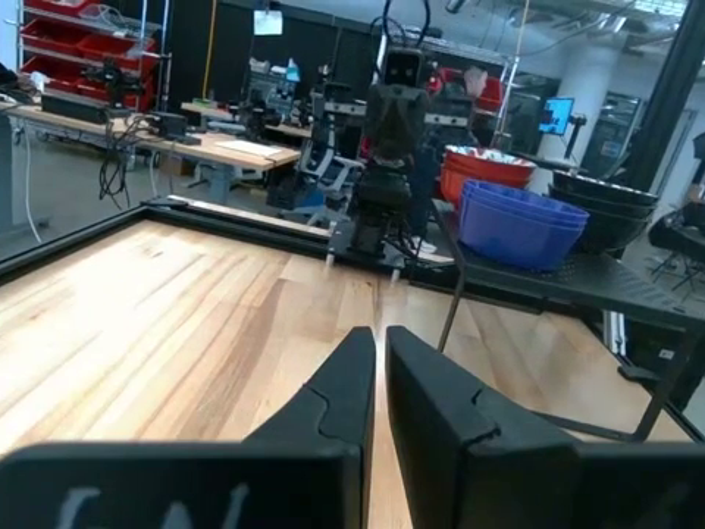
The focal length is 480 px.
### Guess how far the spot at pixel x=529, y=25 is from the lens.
Roughly 372.1 cm.

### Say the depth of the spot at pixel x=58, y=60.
The depth is 394.1 cm.

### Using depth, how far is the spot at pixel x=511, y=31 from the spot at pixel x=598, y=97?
I get 85.6 cm.

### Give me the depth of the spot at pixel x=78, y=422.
Looks like 32.3 cm.

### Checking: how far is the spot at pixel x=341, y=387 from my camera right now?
Roughly 7.5 cm from the viewpoint.

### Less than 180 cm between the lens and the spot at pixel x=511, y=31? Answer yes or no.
No

